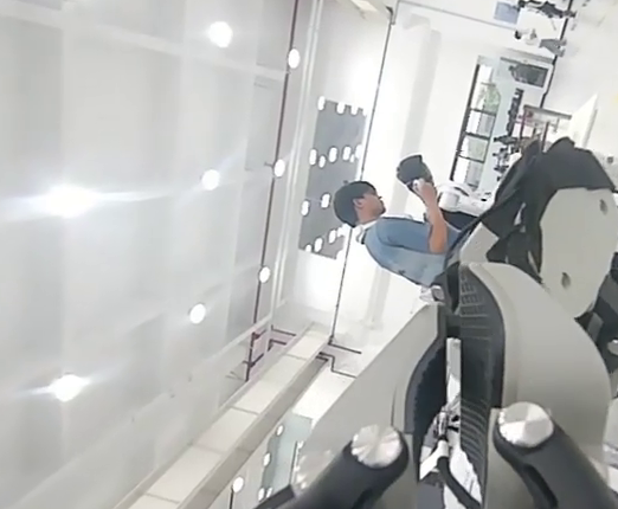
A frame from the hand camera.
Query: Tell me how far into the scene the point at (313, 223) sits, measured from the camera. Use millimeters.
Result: 8011 millimeters
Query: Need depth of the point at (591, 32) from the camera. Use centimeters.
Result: 576.5 centimeters
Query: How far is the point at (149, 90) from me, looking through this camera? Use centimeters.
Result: 558.2 centimeters
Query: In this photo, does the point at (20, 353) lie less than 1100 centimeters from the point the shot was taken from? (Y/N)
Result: Y
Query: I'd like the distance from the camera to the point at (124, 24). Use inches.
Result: 208.1 inches
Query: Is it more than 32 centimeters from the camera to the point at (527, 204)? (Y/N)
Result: N
